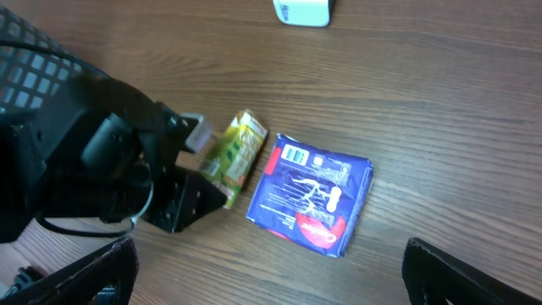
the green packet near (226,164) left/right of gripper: left
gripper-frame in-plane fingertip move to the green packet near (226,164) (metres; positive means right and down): [-0.060, 0.104]
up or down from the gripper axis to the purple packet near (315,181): down
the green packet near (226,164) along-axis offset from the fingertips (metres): 0.266
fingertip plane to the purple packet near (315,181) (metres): 0.214
